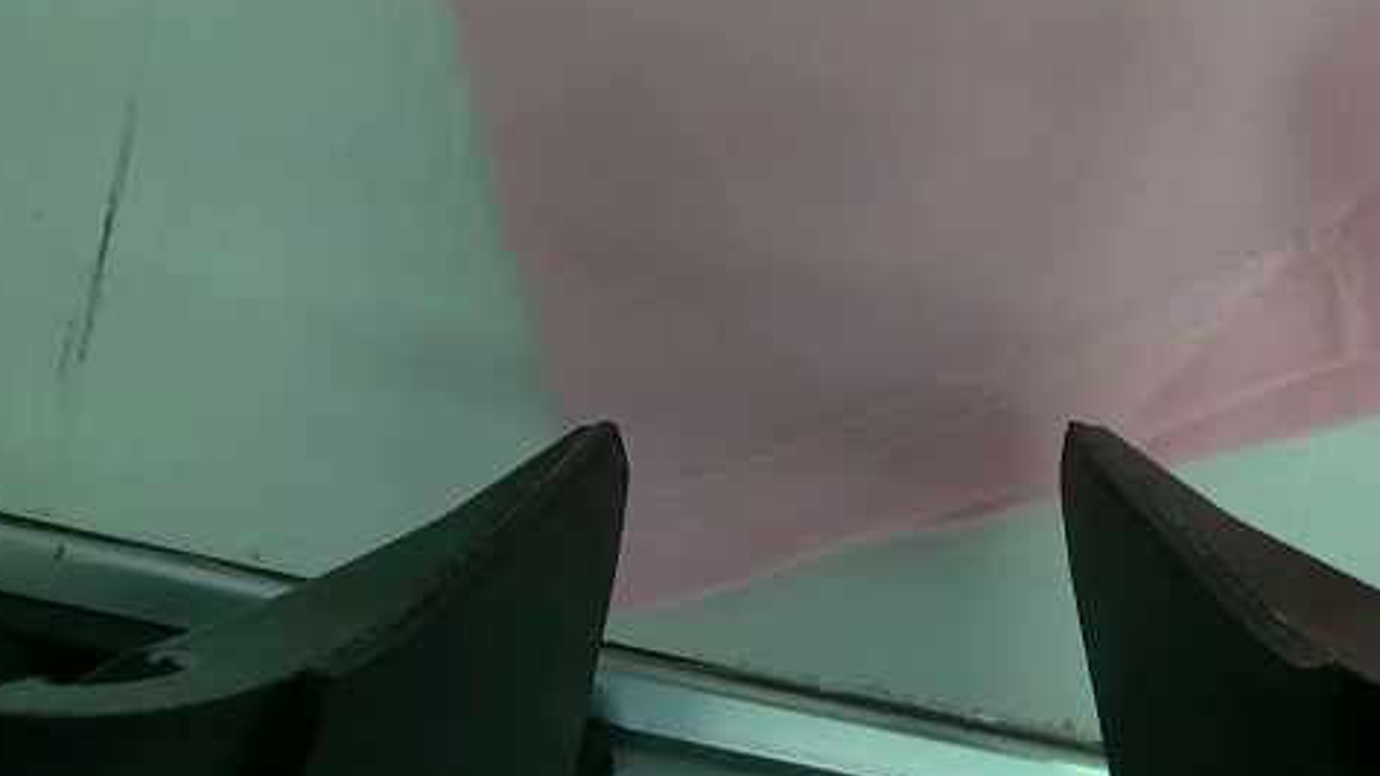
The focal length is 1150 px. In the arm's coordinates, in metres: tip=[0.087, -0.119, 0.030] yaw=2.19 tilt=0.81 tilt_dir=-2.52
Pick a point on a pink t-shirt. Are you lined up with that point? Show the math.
Pink t-shirt: pixel (1022, 18)
Spot straight below the gripper: (838, 426)
Gap right in the image ≈ 0.026 m
Gap up in the image ≈ 0.057 m
Image right, in the arm's axes = (cos(yaw), sin(yaw)) = (cos(2.19), sin(2.19)) = (-0.580, 0.814)
Image up, in the arm's axes = (-sin(yaw), cos(yaw)) = (-0.814, -0.580)
Move = gap right × image right + gap up × image up = 0.026 × (-0.580, 0.814) + 0.057 × (-0.814, -0.580) = (-0.061, -0.012) m
Target = tip + move = (0.087, -0.119) + (-0.061, -0.012) = (0.026, -0.131) m
Distance to move = √((-0.061)² + (-0.012)²) = 0.062 m
Lined up (within 0.02 m)? 0.062 ≥ 0.02, so no
